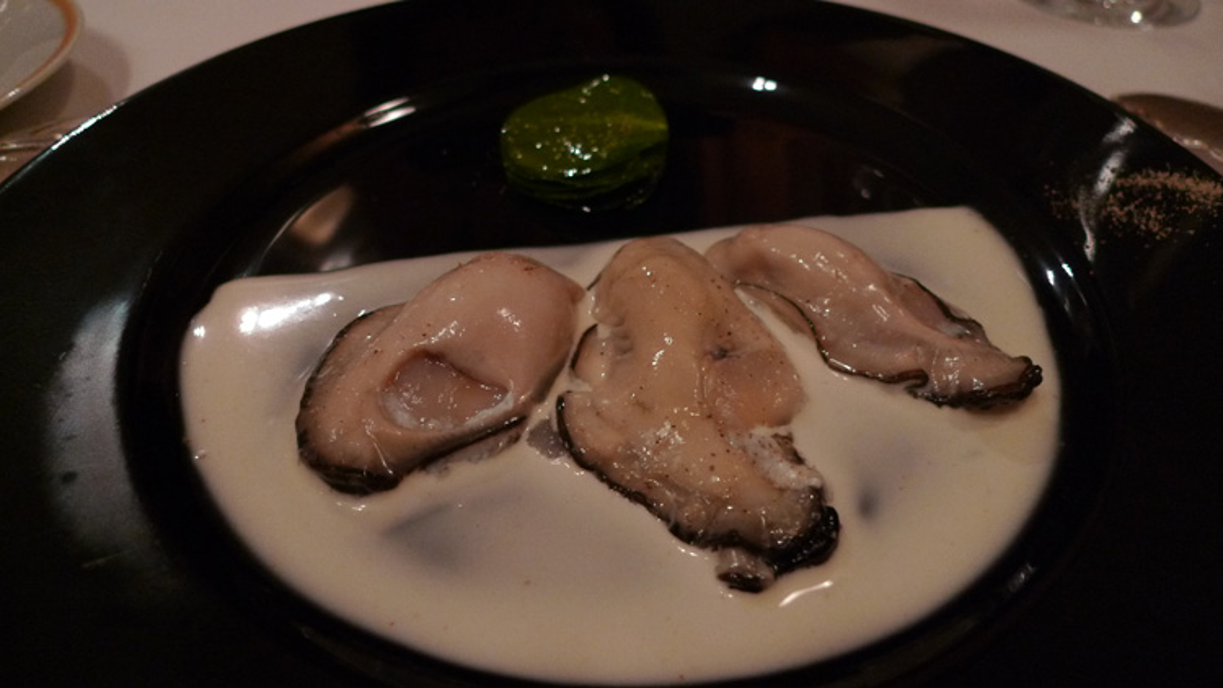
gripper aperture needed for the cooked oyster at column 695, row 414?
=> 0.038 m
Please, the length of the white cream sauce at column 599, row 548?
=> 0.137 m
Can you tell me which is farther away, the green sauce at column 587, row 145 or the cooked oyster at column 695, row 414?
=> the green sauce
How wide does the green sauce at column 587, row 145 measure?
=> 0.037 m
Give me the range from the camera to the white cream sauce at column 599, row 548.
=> 0.184 m
